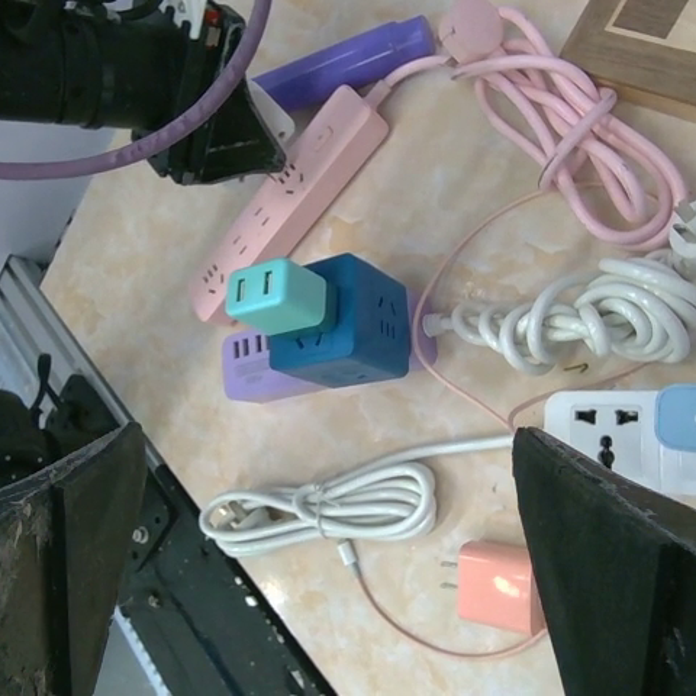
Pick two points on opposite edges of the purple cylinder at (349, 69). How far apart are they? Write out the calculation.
True span ≈ 3.1 cm
Edge pixels: (339, 44), (357, 87)
Span in the image = √((357 − 339)² + (87 − 44)²) = 47 px
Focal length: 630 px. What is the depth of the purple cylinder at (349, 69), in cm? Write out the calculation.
Depth = focal length × true span / span in the image = 630 × 3.1 / 47 = 41.6 cm
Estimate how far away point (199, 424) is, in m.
0.52
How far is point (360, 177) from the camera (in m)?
0.46
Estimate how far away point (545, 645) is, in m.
0.34
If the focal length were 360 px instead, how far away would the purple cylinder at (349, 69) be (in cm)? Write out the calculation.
Depth = focal length × true span / span in the image = 360 × 3.1 / 47 = 23.7 cm
